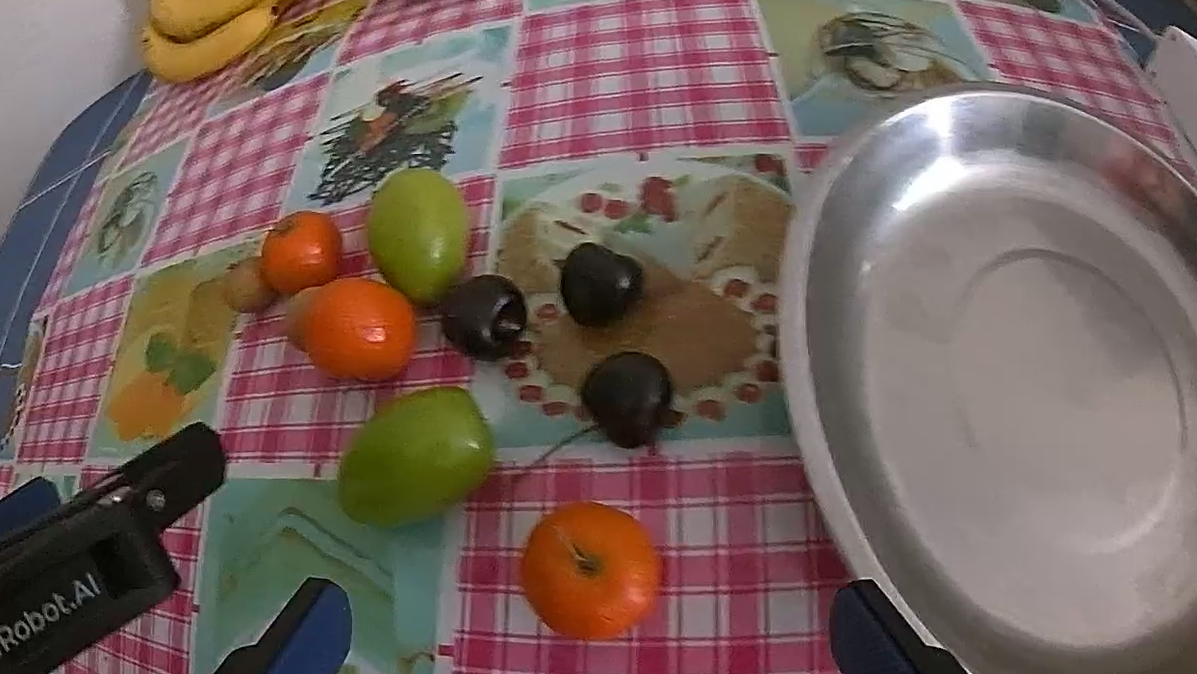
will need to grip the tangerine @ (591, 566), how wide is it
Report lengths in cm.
about 3.6 centimeters
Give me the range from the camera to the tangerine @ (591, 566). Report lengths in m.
about 0.144 meters
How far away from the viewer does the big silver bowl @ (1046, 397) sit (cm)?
about 15.4 centimeters
